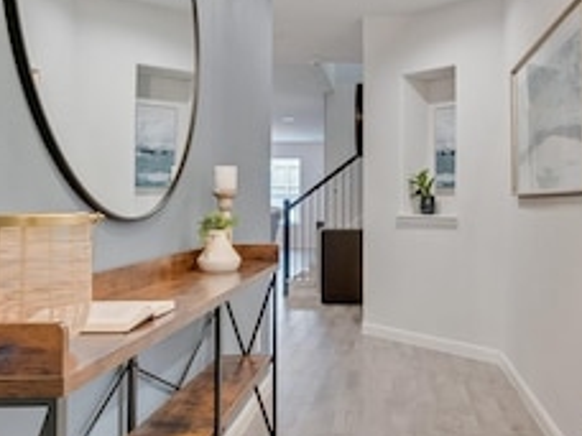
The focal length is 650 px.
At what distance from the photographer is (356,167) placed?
7.69 meters

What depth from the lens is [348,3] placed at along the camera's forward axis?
15.6ft

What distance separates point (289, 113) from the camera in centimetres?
1114

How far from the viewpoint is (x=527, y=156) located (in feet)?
11.0

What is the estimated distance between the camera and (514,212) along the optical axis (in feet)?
12.6

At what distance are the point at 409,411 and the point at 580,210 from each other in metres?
1.51

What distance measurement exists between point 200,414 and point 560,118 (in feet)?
6.27

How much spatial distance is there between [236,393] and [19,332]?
4.63 ft

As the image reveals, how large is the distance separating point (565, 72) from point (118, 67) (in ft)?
6.06

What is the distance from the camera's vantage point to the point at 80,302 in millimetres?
1081

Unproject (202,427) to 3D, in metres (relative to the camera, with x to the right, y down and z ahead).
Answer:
(-0.23, 0.61, 1.96)

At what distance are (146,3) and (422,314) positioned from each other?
11.8 feet

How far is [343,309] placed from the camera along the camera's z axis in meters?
6.51

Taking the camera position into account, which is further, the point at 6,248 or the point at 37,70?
the point at 37,70

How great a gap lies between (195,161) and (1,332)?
1588mm

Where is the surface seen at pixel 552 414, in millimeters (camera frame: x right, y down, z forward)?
(1245, 920, 2886)

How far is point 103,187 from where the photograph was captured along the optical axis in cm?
172

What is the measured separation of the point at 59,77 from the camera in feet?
4.94

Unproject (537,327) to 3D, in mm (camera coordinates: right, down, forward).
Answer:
(1320, 578, 3248)
